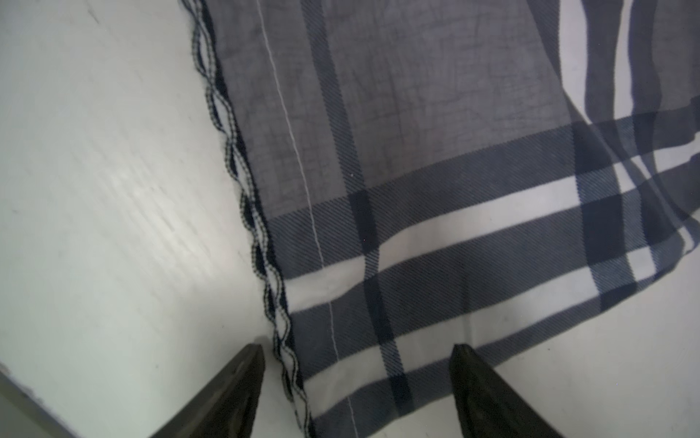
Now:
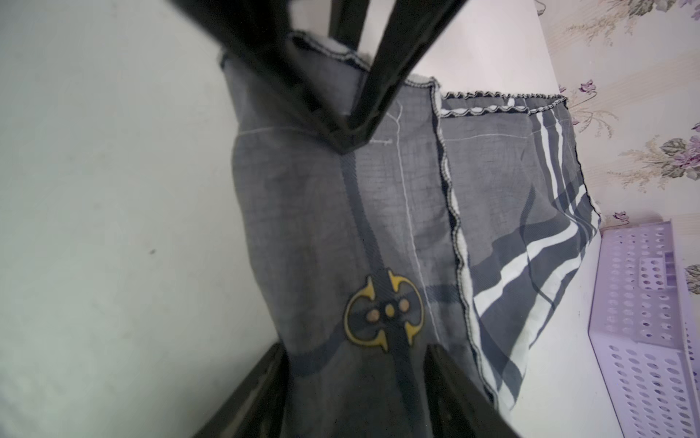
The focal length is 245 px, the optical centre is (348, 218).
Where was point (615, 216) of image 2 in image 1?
out of view
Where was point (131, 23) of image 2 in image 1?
out of view
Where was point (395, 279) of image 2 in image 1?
moved
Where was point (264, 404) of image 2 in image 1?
on the gripper
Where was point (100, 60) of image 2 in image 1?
out of view
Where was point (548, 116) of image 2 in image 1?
out of view
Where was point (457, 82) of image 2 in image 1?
out of view
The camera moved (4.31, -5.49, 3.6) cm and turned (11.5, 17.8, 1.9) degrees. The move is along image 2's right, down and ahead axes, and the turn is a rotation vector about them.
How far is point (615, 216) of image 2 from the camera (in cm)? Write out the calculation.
Match in image 1: out of view, so can't triangulate
Depth by eye ≈ 45.6 cm
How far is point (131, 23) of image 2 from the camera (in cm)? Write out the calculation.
Match in image 1: out of view, so can't triangulate
Depth by eye ≈ 8.0 cm
